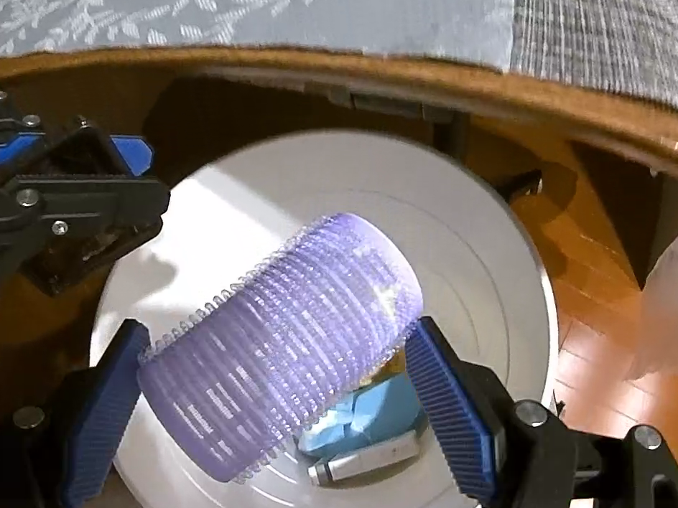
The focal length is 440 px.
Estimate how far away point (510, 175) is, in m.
1.014
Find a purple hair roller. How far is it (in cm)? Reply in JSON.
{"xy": [248, 372], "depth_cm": 8.9}
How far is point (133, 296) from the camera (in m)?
0.287
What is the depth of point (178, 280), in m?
0.314
